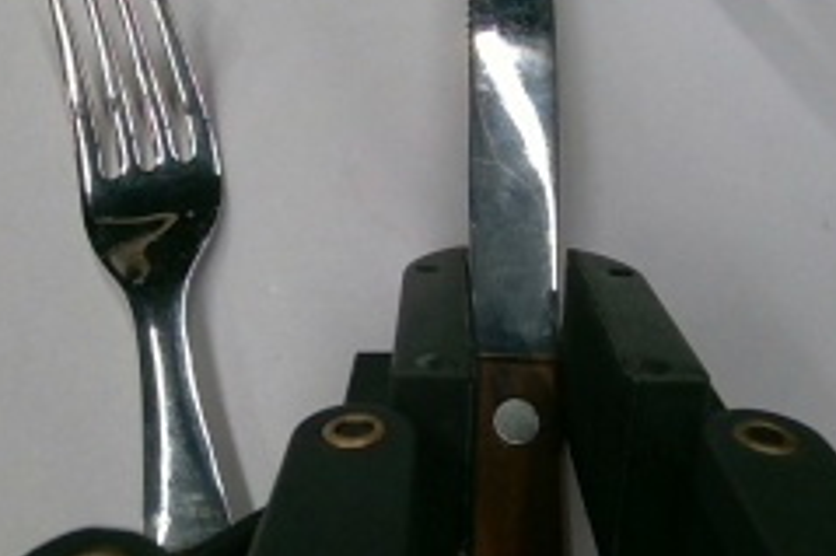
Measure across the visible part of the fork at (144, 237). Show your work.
Real size ≈ 2.0 cm
Opposite edges: (92, 246), (216, 225)
Size in pixels = sqrt((216 - 92)^2 + (246 - 225)^2) = 126 px
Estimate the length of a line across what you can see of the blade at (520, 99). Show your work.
Real size ≈ 1.1 cm
Opposite edges: (473, 99), (554, 99)
Size in pixels = 554 - 473 = 81 px
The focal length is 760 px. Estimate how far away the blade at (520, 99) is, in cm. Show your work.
Distance = focal length * real size / size in pixels = 760 * 1.1 / 81 = 10.3 cm
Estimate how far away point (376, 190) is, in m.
0.131
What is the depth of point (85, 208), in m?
0.128
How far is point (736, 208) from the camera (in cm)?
12.9
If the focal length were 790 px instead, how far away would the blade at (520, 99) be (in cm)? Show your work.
Distance = focal length * real size / size in pixels = 790 * 1.1 / 81 = 10.7 cm
